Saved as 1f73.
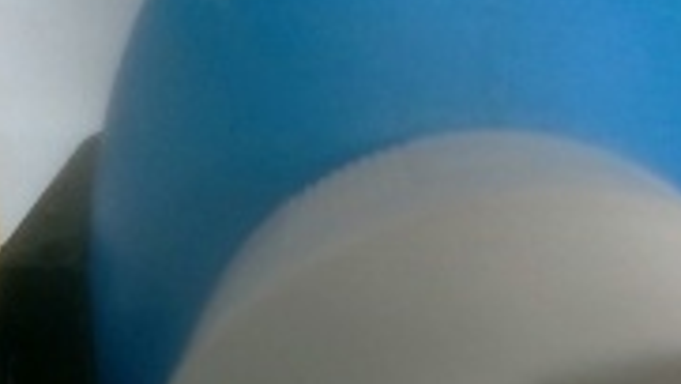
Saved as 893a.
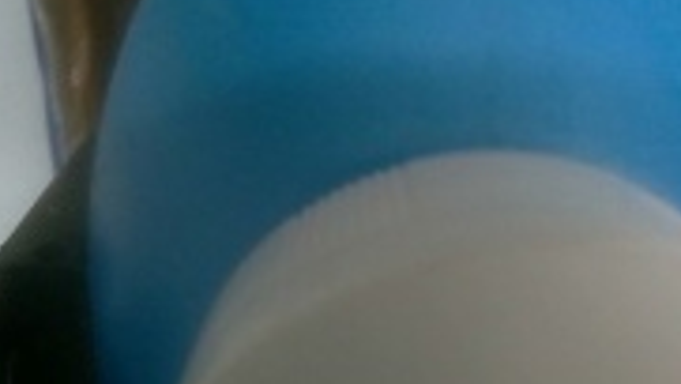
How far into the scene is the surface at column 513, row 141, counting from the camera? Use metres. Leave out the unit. 0.075
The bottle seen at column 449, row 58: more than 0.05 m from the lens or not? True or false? true
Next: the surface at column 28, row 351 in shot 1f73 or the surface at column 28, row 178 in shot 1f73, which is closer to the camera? surface at column 28, row 351 in shot 1f73
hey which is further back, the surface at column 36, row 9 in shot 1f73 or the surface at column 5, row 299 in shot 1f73 surface at column 36, row 9 in shot 1f73
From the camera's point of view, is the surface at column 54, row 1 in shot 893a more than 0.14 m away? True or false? false
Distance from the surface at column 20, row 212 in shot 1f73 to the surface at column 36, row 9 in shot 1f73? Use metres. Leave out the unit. 0.112
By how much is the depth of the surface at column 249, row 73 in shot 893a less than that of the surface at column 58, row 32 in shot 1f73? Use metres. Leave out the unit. 0.338
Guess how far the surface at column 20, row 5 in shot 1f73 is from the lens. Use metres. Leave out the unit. 0.411
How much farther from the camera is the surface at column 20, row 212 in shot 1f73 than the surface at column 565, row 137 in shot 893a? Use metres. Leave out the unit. 0.369
